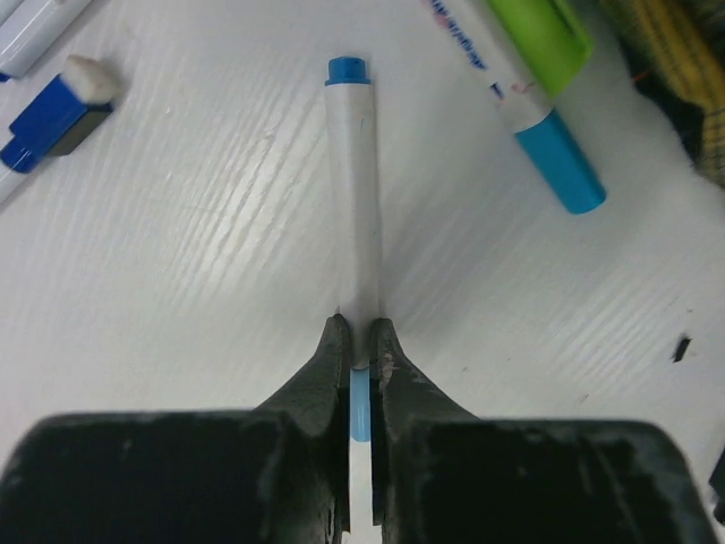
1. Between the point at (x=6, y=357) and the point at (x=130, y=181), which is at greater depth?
point at (x=6, y=357)
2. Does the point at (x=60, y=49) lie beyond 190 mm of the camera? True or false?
False.
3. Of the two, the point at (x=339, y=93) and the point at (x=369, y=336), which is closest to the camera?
point at (x=339, y=93)
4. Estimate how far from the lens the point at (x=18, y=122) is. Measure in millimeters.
121
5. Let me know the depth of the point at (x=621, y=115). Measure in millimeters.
125
